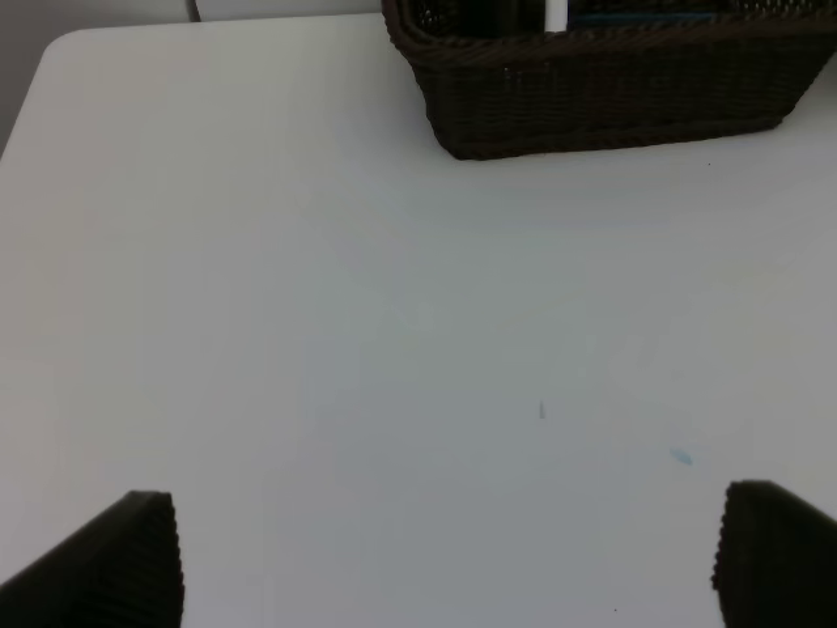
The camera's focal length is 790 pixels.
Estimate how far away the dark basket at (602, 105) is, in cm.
47.8
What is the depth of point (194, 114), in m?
0.561
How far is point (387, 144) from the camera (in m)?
0.538
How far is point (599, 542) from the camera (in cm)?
37.9
